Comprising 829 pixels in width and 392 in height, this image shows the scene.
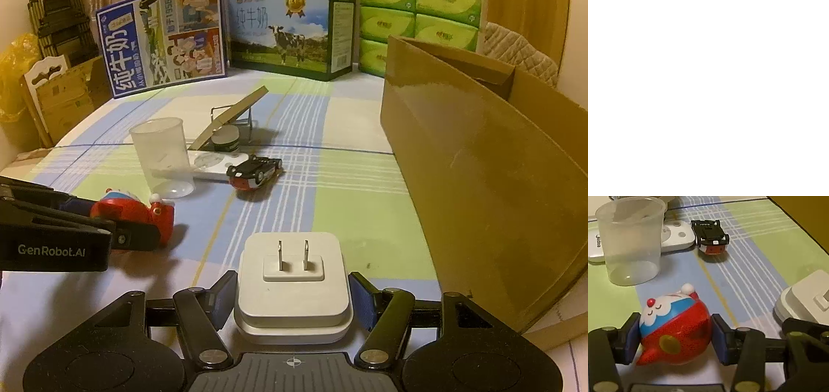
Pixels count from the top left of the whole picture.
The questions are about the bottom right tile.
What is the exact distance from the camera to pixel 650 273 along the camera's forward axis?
0.687 feet

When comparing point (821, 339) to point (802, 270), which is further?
point (802, 270)

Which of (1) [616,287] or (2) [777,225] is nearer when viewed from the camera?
(1) [616,287]

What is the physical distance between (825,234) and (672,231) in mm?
193

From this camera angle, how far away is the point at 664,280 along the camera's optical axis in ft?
0.72

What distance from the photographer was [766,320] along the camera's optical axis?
0.21 meters

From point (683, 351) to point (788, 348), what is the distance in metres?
0.06

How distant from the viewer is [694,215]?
0.29 meters

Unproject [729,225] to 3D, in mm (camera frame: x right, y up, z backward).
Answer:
(26, 84, -288)

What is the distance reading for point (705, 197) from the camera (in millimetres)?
316

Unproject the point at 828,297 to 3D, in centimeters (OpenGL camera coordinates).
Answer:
(9.9, -0.6, -18.3)

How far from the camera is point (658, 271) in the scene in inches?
8.67

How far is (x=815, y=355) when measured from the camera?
9.0 centimetres

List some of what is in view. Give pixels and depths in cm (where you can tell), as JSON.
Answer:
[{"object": "adapter", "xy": [816, 302], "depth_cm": 18.1}, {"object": "clear plastic cup", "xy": [631, 240]}, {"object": "toy car", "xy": [710, 240], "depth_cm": 22.6}, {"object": "white remote", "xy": [676, 239], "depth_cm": 23.6}]

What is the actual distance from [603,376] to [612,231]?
0.12m

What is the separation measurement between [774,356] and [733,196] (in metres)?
0.29

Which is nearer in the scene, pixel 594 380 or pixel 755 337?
pixel 594 380

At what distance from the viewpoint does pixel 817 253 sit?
0.28m
